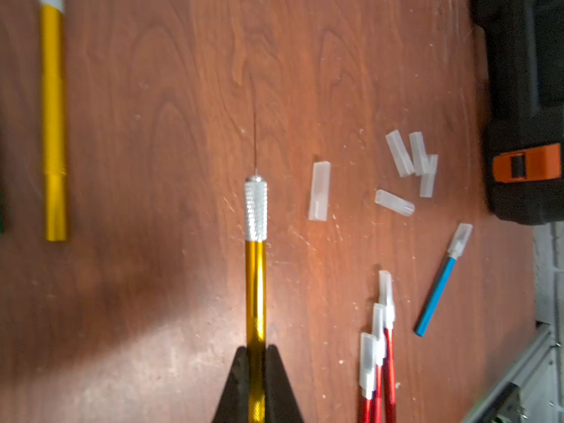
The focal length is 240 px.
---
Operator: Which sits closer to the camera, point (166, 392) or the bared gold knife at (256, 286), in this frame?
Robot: bared gold knife at (256, 286)
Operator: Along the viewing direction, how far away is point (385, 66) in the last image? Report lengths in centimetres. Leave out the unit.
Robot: 24.0
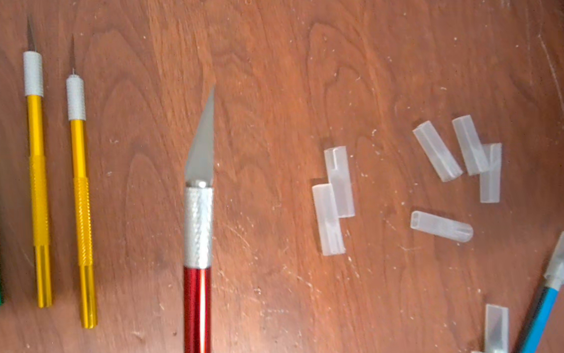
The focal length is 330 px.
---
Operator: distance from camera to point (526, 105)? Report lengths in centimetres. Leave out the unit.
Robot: 33.9
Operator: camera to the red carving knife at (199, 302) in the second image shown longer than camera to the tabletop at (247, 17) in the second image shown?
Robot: No.
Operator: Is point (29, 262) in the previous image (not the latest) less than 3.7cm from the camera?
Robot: No.
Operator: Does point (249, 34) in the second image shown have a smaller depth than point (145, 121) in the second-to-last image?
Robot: No.
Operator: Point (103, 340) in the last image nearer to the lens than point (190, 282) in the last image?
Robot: No.
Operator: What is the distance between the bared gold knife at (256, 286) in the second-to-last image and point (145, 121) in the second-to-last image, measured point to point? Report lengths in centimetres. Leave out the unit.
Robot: 9.9
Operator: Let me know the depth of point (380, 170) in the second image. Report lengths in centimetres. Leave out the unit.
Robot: 25.4
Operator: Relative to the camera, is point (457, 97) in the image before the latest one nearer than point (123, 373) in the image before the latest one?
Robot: No.
